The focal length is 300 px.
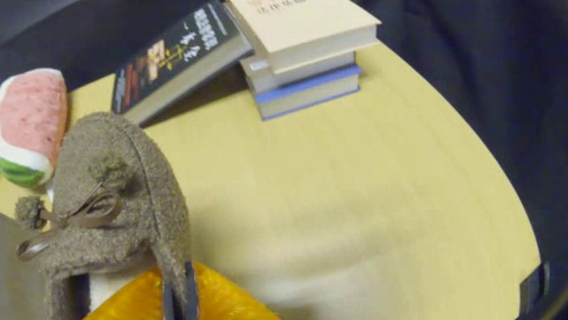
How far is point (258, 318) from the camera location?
0.094 m

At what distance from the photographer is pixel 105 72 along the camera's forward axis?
628 millimetres

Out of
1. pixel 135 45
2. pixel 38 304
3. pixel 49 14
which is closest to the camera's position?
pixel 38 304

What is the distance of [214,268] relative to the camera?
306 millimetres

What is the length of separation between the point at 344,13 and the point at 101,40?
56.7cm

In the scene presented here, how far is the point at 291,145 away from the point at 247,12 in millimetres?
239

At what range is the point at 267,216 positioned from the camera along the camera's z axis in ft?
1.127

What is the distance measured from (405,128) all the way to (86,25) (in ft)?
2.317

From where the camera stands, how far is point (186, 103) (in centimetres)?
48.1

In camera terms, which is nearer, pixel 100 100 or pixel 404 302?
pixel 404 302

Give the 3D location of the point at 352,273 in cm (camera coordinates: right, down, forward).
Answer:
(8.3, 13.8, 29.2)

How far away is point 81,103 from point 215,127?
1.088ft

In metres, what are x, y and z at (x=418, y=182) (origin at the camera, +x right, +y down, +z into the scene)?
(0.178, 0.035, 0.353)

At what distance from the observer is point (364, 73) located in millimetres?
486

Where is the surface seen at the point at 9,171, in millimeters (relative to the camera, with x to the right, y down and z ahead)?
(-414, 33, 310)

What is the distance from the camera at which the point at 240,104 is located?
466mm

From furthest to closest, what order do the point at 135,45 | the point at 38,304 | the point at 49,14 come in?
the point at 135,45 → the point at 49,14 → the point at 38,304

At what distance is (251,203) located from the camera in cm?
35.7

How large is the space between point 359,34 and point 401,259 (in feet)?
1.031

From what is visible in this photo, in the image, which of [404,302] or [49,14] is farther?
[49,14]

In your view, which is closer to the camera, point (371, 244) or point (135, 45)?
point (371, 244)

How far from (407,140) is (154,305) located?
386 mm

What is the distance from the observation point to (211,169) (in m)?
0.392
